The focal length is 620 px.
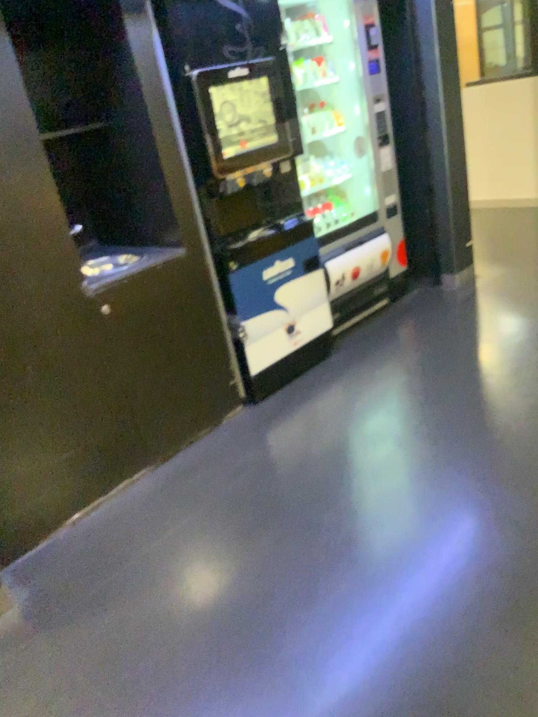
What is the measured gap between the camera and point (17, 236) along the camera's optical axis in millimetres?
2135

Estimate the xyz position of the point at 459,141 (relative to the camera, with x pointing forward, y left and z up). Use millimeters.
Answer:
(3790, -1163, 1328)

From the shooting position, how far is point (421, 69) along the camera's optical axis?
3.65m

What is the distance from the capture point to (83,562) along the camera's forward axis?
220 cm

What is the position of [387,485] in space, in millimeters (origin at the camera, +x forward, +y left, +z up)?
(2274, -429, -459)

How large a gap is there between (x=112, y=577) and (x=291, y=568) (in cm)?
61

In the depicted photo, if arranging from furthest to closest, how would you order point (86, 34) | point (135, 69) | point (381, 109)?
point (381, 109), point (86, 34), point (135, 69)

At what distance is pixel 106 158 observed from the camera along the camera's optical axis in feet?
9.10

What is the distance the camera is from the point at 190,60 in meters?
2.50

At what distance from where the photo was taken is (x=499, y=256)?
4.31 metres

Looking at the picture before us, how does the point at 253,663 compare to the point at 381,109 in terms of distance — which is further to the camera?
the point at 381,109

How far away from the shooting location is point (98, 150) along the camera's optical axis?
288cm

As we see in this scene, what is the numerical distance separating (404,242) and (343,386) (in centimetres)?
142

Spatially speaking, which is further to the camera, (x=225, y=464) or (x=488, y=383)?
(x=488, y=383)

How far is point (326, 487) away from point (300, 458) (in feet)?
0.80

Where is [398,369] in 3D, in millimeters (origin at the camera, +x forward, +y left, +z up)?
(3112, -646, -55)

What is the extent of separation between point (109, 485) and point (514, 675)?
1644 mm

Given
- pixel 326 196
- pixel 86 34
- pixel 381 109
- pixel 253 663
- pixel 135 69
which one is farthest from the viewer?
pixel 381 109

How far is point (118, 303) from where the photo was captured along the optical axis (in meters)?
2.47

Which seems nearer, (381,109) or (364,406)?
(364,406)

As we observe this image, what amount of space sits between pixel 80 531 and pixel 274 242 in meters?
1.60

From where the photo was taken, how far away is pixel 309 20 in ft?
10.9

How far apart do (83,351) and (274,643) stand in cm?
127
